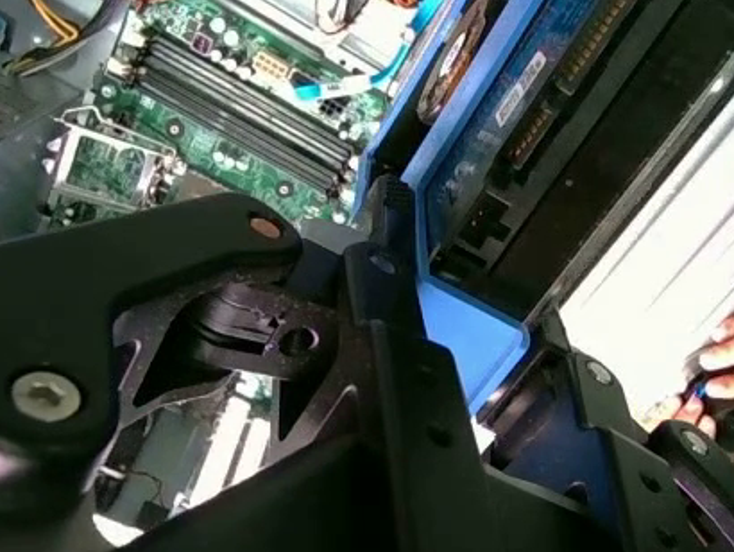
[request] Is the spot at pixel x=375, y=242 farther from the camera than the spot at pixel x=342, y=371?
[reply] yes
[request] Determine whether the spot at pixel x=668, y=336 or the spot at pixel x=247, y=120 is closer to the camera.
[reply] spot at pixel x=247, y=120
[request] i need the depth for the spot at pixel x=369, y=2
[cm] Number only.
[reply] 41
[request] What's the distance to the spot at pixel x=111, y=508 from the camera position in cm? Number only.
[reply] 39
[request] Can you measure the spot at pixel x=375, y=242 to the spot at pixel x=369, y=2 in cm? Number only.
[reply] 32
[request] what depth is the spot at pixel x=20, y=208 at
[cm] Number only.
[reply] 44
